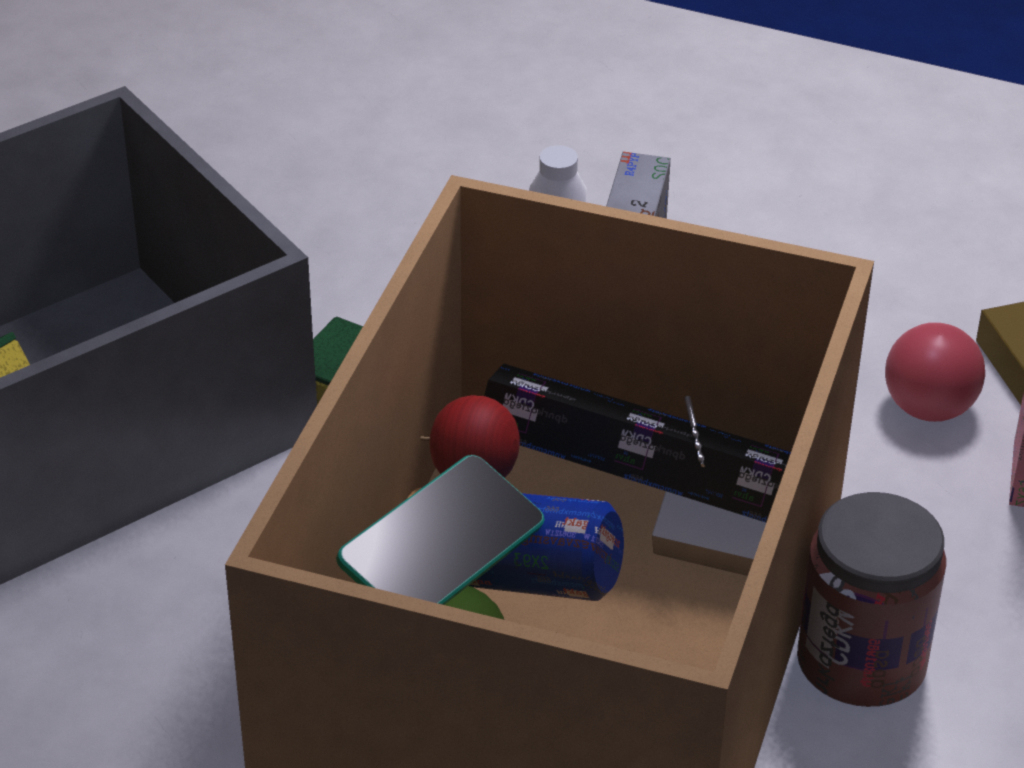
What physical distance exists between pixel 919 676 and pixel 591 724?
0.316 meters

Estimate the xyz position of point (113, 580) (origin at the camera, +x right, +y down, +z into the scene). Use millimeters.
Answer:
(-280, 138, 1683)

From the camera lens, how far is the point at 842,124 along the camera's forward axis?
2.106m

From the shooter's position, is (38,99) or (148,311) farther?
(38,99)

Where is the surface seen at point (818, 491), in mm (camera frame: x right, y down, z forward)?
(202, 71, 1578)

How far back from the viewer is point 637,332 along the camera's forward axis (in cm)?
170.1

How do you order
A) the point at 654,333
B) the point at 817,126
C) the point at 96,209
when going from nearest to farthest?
the point at 654,333 → the point at 96,209 → the point at 817,126

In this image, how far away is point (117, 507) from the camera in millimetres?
1708

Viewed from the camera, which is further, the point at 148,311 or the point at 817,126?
the point at 817,126

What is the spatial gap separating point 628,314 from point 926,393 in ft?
0.799

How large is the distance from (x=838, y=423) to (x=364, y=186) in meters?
0.577

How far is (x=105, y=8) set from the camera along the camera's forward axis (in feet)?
7.331

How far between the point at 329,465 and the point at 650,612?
0.918ft

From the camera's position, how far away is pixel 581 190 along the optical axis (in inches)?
74.62

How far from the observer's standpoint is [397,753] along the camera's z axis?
1.452 metres

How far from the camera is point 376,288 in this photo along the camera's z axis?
1929 mm

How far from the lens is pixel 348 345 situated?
182.6cm
